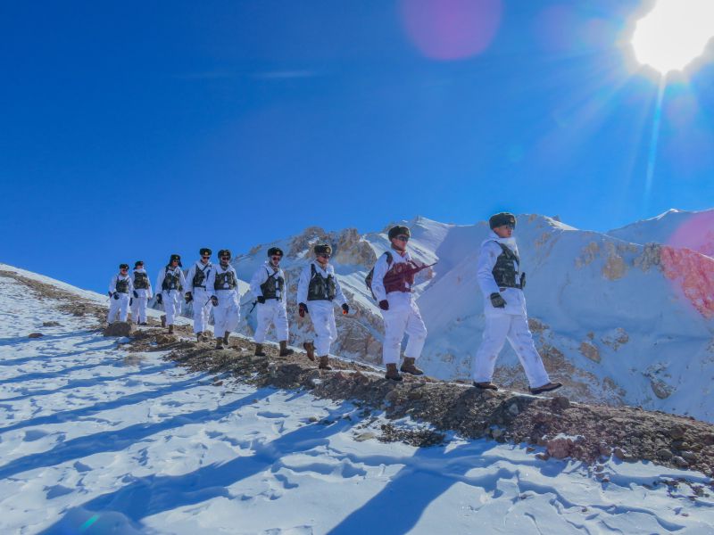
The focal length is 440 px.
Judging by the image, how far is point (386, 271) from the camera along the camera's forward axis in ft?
20.8

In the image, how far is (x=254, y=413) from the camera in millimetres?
5348

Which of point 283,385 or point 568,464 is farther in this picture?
point 283,385

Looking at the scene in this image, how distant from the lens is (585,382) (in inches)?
1067

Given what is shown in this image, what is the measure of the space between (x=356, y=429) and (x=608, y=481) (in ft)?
7.55

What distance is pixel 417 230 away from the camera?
73.1 meters

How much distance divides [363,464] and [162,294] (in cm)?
1111

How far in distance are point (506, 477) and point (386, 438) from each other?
1278 mm

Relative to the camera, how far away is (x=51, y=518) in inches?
112

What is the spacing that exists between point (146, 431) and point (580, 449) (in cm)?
423

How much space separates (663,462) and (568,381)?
26.9 meters

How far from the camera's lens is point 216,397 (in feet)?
20.4

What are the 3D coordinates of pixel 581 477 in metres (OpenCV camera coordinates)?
(1.64, 1.53, 3.20)

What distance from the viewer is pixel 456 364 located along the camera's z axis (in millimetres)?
31266

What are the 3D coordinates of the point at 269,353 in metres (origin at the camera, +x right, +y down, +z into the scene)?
(-1.87, 1.83, 9.35)

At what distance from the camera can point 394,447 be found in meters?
3.99

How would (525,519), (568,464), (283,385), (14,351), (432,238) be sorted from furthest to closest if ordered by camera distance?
(432,238) → (14,351) → (283,385) → (568,464) → (525,519)

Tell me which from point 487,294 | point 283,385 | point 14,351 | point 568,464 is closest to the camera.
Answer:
point 568,464

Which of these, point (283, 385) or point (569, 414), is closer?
point (569, 414)

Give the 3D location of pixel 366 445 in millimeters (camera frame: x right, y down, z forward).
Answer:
(86, 1641, 4047)

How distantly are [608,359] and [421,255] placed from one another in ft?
112

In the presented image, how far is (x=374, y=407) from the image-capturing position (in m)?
5.18

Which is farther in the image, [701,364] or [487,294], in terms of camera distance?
[701,364]
